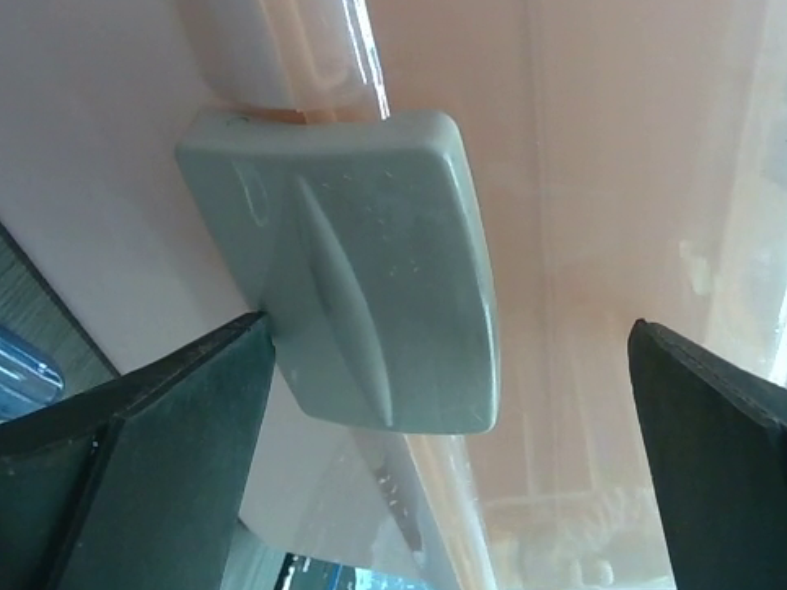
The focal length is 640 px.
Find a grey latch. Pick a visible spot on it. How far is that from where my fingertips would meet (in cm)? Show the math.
Where the fingertips would meet: at (450, 328), depth: about 14.9 cm
Grey latch: at (346, 227), depth: about 12.1 cm
Forward = object depth - fingertip depth = 12.1 - 14.9 = -2.8 cm
Right of the fingertips: about -1.9 cm
Down from the fingertips: about -2.2 cm
Straight-line distance = sqrt(forward^2 + right^2 + down^2) = sqrt((-2.8)^2 + (-1.9)^2 + (-2.2)^2) = 4.0 cm
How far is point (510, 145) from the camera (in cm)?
12.3
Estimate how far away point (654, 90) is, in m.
0.112
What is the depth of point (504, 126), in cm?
12.0
